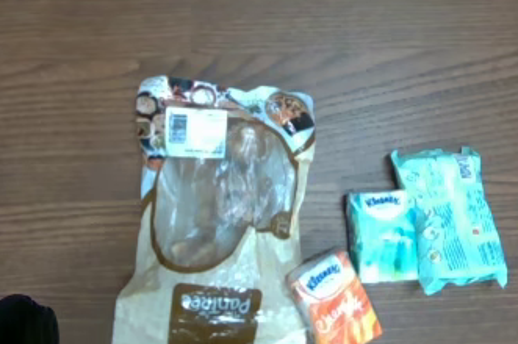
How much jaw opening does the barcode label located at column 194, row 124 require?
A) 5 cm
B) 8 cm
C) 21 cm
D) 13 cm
A) 5 cm
